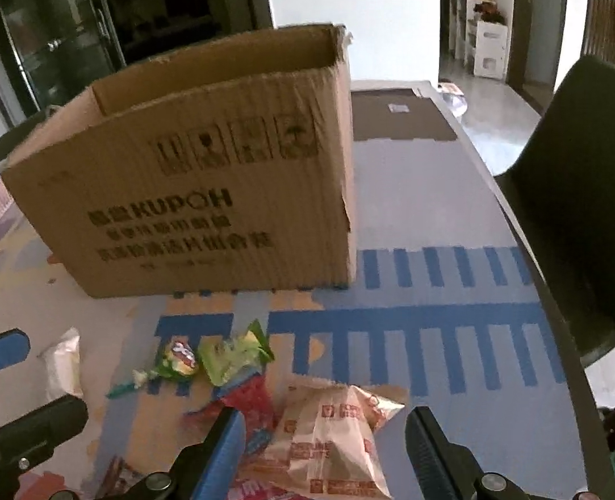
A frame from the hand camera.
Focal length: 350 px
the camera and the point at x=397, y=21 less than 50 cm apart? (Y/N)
N
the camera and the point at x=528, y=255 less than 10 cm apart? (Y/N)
N
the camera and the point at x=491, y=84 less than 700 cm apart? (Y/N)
Y
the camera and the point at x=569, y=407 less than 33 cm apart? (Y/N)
Y
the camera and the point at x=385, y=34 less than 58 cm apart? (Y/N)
N
